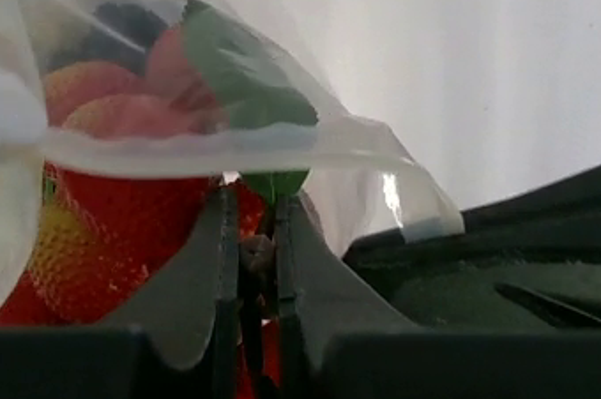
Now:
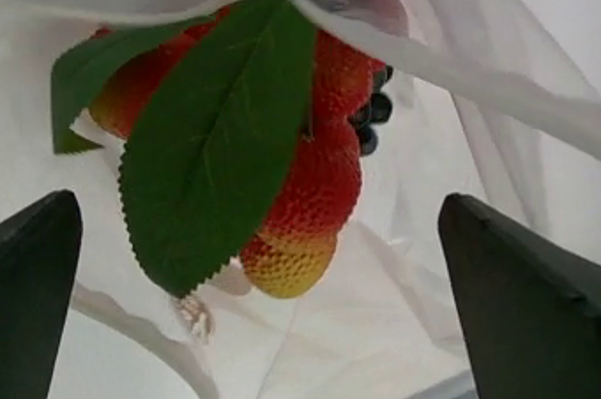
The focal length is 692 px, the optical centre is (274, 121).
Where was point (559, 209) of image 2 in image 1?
hidden
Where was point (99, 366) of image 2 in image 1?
out of view
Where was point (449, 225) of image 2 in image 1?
on the gripper
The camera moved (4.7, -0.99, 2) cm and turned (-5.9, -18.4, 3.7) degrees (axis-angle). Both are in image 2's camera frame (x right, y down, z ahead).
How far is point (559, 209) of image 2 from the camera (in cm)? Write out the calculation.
In image 1: hidden, so can't triangulate
Depth by eye ≈ 45.7 cm
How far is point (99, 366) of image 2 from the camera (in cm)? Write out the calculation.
In image 1: out of view, so can't triangulate
Depth by eye ≈ 35.5 cm
